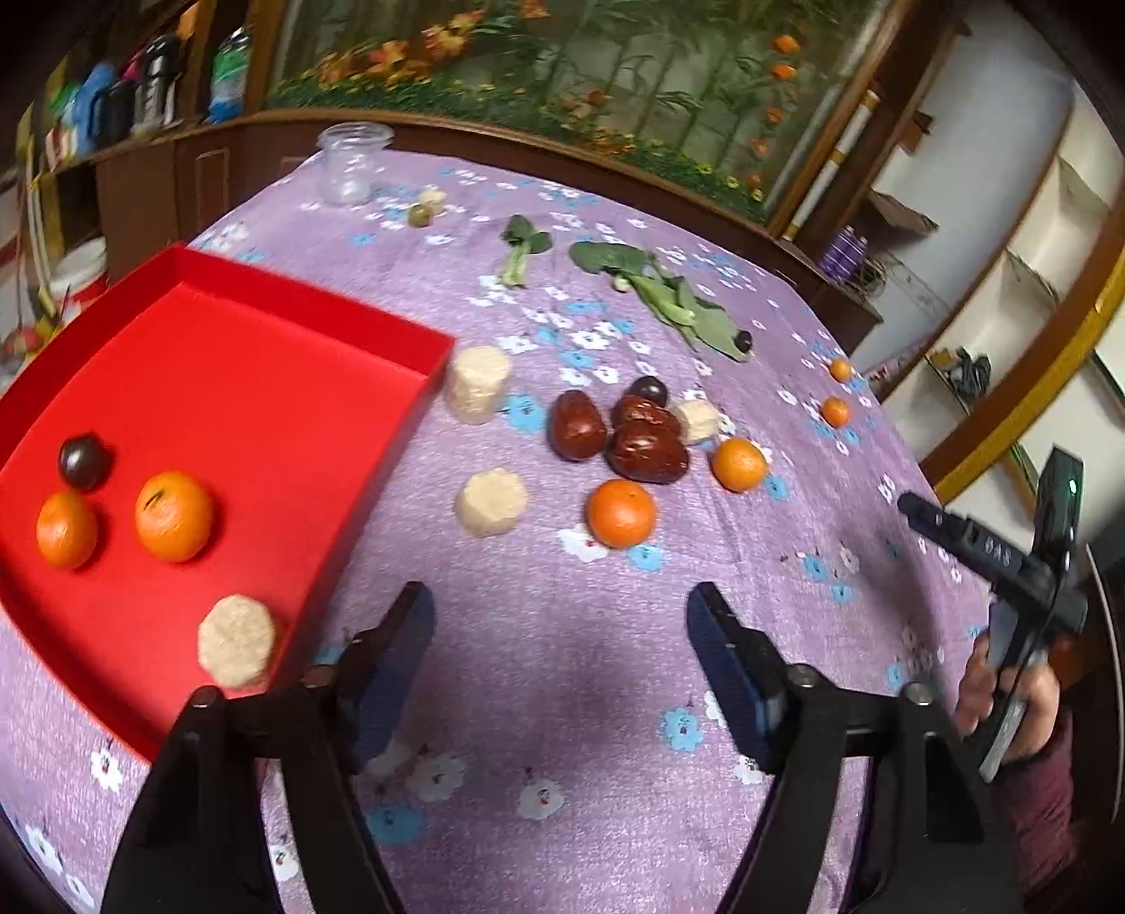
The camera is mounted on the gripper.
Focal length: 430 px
> Suppose a sheet of paper hides the photo's left half. Would most of the red tray at pixel (283, 391) be hidden?
yes
> If the red tray at pixel (283, 391) slid sideways at a constant speed, which way, right or left, would get it out of the photo later?
right
